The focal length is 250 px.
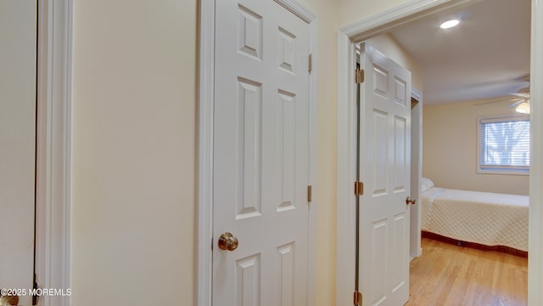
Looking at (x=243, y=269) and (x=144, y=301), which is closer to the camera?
(x=144, y=301)

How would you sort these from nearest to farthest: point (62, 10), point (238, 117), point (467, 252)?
point (62, 10) → point (238, 117) → point (467, 252)

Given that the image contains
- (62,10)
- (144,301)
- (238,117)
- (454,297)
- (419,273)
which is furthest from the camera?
(419,273)

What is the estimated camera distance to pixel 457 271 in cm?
287

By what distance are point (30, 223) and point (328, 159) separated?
139 centimetres

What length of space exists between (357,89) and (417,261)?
262 centimetres

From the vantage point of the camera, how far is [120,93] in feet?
2.47

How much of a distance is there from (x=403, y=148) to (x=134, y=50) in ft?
6.69

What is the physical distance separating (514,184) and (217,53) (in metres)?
6.09

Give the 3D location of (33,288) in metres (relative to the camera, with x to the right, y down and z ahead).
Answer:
(-0.60, 0.34, 0.63)

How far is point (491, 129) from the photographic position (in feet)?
16.3

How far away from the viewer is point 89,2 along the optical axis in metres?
0.69

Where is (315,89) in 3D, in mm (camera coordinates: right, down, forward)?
(255, -369, 1458)

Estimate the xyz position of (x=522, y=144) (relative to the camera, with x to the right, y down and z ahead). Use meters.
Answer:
(4.67, -0.15, 4.65)

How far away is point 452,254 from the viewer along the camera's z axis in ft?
11.0

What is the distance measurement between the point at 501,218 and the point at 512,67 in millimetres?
1977

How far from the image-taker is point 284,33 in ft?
4.22

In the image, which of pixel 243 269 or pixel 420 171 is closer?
pixel 243 269

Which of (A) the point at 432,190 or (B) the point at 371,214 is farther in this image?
(A) the point at 432,190

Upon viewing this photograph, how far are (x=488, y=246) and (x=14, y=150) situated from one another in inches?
193

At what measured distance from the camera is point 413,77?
299 centimetres

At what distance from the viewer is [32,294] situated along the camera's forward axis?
2.06 feet

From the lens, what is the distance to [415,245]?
10.5ft
